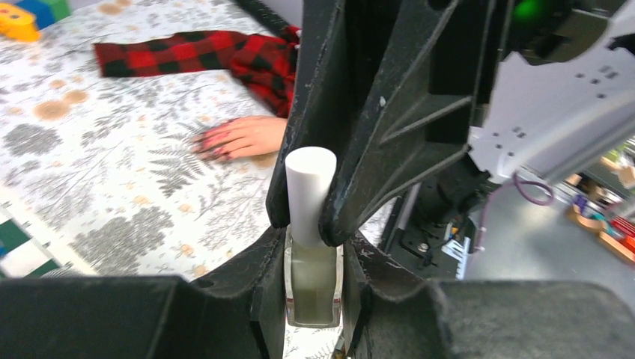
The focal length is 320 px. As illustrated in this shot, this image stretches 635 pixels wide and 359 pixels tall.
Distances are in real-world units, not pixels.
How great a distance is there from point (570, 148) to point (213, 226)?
75.8 cm

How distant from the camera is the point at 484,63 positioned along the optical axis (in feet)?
0.383

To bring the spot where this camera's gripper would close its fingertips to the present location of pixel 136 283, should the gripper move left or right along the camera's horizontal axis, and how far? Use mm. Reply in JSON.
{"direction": "left", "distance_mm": 17}

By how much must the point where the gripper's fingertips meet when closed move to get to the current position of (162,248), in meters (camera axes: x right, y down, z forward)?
(-0.197, 0.065, 0.260)

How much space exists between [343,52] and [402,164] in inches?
2.07

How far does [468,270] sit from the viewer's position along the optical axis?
54.1 centimetres

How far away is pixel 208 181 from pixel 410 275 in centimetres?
44.6

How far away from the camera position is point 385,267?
0.287ft

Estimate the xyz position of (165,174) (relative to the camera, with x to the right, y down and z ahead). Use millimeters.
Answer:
(-224, -12, 469)

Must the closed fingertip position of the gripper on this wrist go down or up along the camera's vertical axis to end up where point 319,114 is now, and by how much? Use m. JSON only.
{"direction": "up", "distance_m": 0.045}

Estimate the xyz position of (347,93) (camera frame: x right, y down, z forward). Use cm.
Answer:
(1.2, -4.0, 14.2)

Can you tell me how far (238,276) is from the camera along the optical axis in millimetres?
80

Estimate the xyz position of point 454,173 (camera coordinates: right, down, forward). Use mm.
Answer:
(205, -14, 484)

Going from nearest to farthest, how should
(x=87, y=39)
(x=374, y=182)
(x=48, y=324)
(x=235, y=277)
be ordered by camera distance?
(x=48, y=324) → (x=235, y=277) → (x=374, y=182) → (x=87, y=39)

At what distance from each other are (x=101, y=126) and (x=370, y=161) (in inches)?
20.53

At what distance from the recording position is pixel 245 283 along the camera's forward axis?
0.244 ft

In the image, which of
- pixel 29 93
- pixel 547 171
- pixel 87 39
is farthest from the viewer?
pixel 547 171

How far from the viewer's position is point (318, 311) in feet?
0.385

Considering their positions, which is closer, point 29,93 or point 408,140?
point 408,140

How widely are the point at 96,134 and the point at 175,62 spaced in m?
0.201

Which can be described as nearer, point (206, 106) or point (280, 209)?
point (280, 209)

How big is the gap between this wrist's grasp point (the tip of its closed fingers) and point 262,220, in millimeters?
338

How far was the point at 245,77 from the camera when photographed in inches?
24.31

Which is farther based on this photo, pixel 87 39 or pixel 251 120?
pixel 87 39

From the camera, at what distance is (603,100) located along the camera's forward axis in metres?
0.363

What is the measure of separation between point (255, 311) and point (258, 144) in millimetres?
462

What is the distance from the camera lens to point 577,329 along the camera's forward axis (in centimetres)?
3.0
